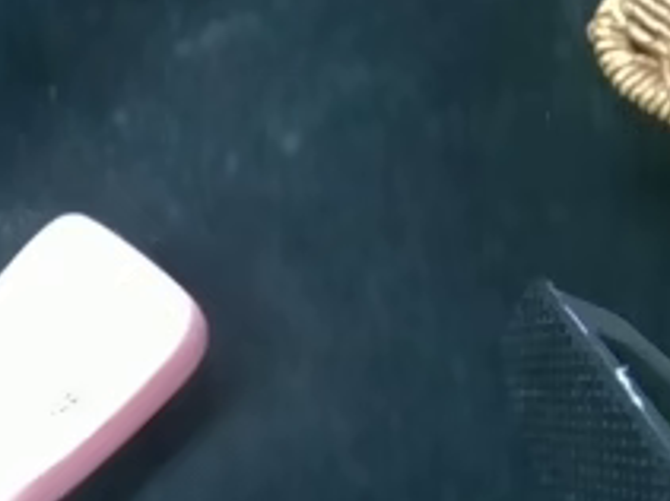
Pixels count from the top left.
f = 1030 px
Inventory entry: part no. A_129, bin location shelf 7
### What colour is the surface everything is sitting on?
The surface is a dark blue-black.

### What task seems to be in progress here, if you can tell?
Unclear, no handling visible

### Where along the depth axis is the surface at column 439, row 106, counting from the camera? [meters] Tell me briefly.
I'd say 0.305 metres.

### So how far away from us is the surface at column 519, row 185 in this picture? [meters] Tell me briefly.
0.294 metres, roughly.

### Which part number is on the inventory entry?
The part number is A_129.

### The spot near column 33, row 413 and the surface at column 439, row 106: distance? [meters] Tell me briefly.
Close to 0.141 metres.

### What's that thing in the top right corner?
A tan, woven or rope-like object

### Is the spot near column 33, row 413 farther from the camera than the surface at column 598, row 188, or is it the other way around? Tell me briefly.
The more distant is the surface at column 598, row 188.

